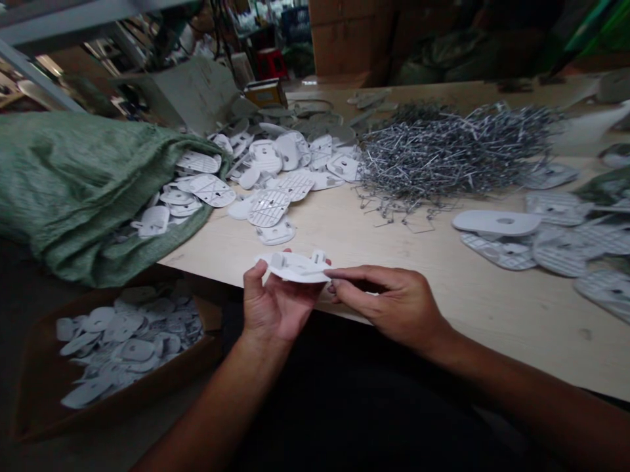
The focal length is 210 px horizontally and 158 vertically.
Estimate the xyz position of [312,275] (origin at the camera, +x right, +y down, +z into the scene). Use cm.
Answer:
(-0.3, 6.1, 24.4)

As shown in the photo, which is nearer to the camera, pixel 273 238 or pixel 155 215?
pixel 273 238

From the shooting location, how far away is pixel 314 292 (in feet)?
0.979

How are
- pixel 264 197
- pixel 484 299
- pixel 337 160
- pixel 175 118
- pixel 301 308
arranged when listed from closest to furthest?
1. pixel 301 308
2. pixel 484 299
3. pixel 264 197
4. pixel 337 160
5. pixel 175 118

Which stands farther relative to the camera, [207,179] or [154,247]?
[207,179]

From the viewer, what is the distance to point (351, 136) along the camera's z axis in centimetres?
64.0

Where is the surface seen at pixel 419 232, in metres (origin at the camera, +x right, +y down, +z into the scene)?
(0.214, -0.008, 0.447)

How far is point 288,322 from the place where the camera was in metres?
0.256

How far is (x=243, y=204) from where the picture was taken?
551mm

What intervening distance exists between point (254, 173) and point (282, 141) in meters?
0.148

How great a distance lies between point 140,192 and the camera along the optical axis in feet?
1.614

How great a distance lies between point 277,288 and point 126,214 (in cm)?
46.3

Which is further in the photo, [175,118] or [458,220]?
[175,118]

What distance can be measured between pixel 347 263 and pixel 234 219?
1.035 ft

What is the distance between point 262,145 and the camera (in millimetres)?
597

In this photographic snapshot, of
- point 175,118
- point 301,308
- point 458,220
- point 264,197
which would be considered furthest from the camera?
point 175,118

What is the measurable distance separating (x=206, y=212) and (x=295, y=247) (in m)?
0.292

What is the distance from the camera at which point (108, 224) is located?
438 millimetres

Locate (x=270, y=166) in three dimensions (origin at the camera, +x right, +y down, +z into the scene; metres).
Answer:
(-0.131, -0.270, 0.602)

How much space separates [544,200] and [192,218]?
2.590 ft

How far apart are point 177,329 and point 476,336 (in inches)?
37.38

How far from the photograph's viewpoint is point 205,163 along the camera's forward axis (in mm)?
589

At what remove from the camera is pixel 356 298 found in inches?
8.45
